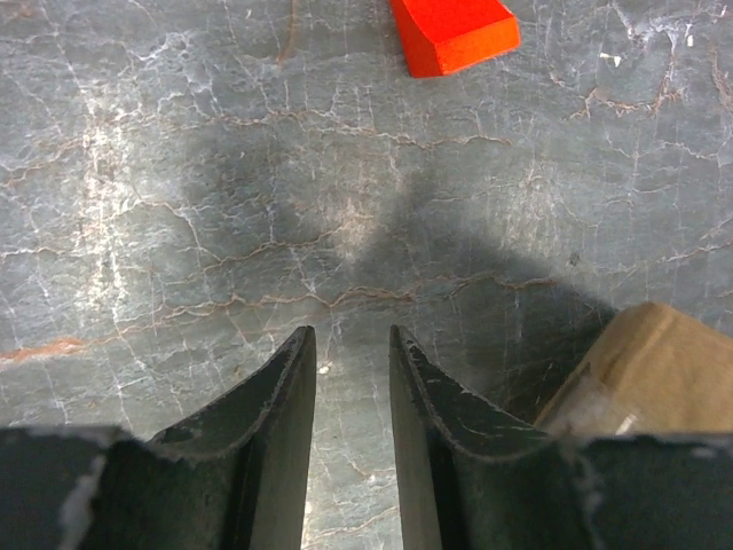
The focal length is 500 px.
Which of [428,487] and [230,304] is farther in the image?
[230,304]

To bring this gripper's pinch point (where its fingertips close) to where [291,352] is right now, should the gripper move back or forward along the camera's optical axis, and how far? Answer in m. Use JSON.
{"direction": "back", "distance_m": 0.032}

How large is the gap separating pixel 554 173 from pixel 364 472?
0.460 feet

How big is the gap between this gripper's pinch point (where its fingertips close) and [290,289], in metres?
0.032

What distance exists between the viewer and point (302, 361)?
11.4cm

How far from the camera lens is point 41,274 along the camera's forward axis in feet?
0.476

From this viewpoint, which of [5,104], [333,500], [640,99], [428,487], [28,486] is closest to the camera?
[28,486]

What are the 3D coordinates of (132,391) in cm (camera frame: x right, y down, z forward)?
(-7.9, 3.9, 16.5)

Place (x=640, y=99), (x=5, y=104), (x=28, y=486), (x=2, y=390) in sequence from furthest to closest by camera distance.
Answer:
1. (x=640, y=99)
2. (x=2, y=390)
3. (x=5, y=104)
4. (x=28, y=486)

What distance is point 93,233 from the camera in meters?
0.145

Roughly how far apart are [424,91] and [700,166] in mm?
125

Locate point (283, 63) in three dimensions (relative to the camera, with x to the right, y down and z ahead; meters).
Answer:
(-0.025, -0.062, 0.145)

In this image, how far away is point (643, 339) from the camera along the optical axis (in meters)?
0.171

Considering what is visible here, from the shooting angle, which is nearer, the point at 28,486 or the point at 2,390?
the point at 28,486

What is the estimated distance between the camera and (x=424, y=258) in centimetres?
18.0

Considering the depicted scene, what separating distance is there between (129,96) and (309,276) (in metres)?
0.076

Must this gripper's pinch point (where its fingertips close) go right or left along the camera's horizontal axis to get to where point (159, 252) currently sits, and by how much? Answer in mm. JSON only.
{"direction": "left", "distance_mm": 60}

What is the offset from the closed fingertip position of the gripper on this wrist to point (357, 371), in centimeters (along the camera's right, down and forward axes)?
(0.1, 1.8, 3.9)

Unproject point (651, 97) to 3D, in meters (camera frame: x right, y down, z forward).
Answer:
(0.106, -0.066, 0.185)

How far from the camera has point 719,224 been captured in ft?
0.708

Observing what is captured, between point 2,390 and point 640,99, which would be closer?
point 2,390

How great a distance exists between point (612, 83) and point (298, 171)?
0.117 metres

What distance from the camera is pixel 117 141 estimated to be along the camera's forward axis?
5.49 inches

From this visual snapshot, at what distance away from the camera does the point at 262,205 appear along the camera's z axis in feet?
0.516

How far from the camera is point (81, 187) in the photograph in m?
0.141

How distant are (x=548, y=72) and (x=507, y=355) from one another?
109 millimetres

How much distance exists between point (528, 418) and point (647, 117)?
13.2 cm
